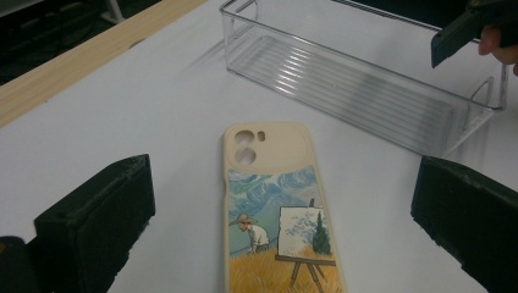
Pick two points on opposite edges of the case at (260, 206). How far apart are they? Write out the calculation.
Physical size ~ 8.0 cm
Endpoints: (224, 207), (327, 206)
Size in the image = sqrt((327 - 224)**2 + (207 - 206)**2) = 103 px
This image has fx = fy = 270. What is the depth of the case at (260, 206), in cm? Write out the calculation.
Distance from the camera = focal length * physical size / size in the image = 270 * 8.0 / 103 = 21.0 cm
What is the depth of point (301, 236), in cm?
19.2
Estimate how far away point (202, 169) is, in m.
0.24
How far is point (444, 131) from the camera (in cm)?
27.4
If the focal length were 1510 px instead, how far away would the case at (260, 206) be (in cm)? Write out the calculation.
Distance from the camera = focal length * physical size / size in the image = 1510 * 8.0 / 103 = 117.3 cm
